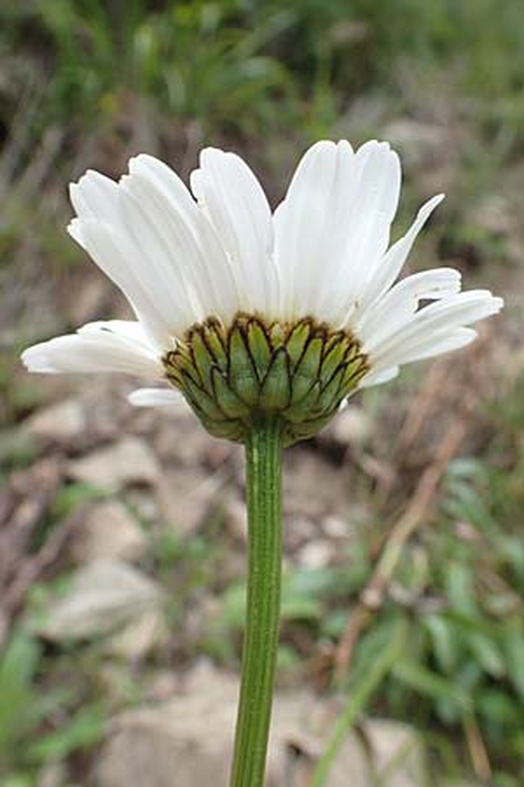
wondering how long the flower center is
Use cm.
1.9 cm
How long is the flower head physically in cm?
4.4 cm
